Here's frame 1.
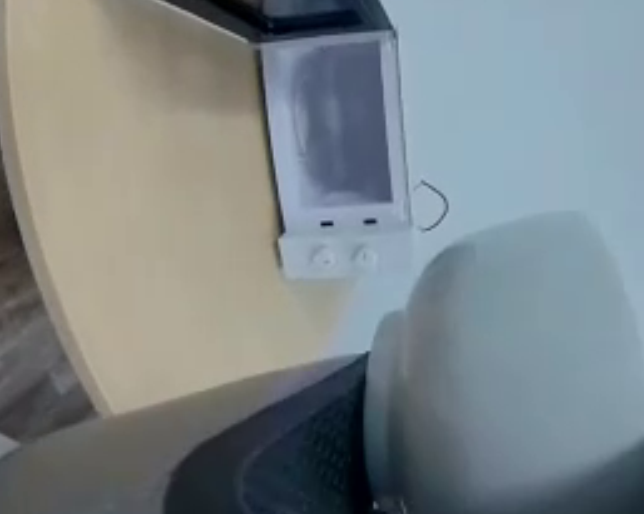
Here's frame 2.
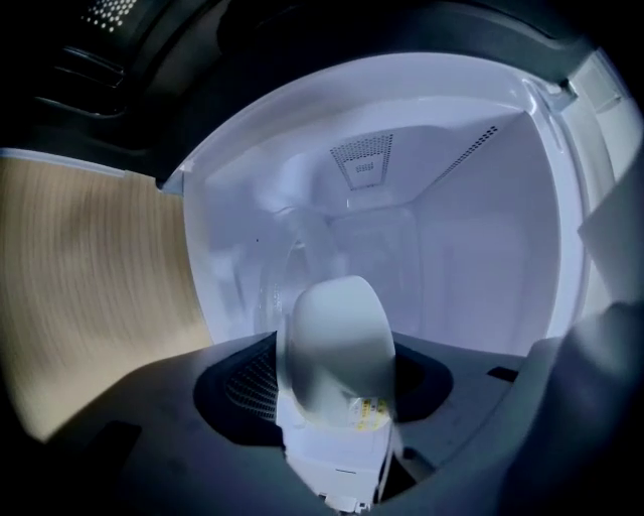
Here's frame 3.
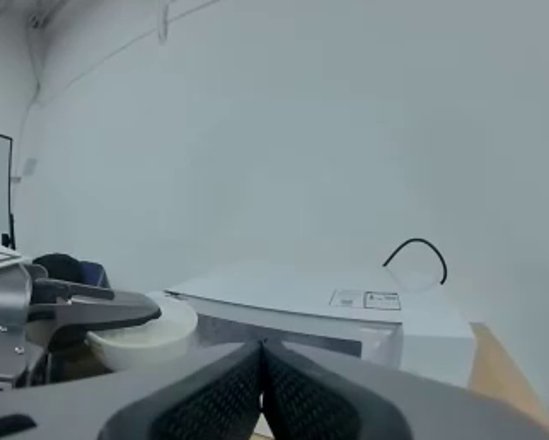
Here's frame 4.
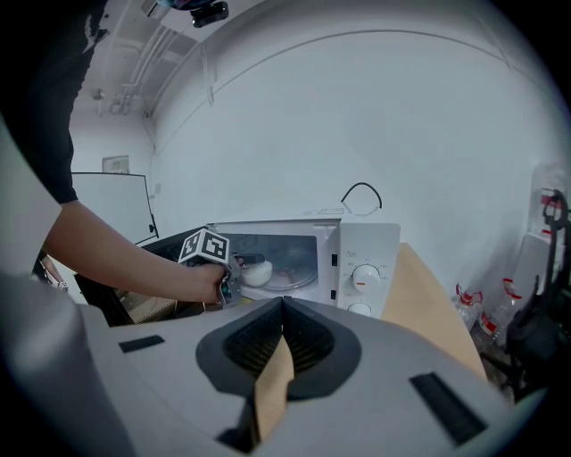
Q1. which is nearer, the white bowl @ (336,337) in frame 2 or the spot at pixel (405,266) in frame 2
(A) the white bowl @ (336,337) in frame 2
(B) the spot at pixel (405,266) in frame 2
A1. A

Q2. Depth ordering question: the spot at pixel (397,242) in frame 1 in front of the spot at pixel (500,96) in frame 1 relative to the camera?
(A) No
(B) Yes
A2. B

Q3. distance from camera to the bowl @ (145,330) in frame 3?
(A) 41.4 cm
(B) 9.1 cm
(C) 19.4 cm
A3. C

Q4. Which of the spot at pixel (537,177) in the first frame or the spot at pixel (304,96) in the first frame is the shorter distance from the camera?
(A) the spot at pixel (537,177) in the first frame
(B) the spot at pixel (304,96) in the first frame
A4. B

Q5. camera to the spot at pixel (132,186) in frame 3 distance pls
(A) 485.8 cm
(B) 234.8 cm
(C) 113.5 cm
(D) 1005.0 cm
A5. C

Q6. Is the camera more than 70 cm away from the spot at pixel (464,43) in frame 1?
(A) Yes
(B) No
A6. A

